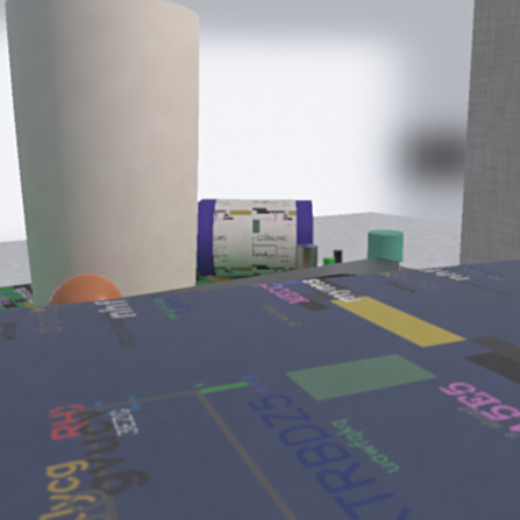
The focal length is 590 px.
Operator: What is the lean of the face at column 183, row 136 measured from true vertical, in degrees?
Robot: 1
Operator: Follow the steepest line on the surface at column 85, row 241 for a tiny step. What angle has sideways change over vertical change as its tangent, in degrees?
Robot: 3
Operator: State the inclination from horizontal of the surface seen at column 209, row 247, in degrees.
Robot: 84
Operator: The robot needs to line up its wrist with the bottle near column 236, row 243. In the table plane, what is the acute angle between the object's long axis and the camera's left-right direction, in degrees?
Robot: 2
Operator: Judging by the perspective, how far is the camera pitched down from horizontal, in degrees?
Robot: 11
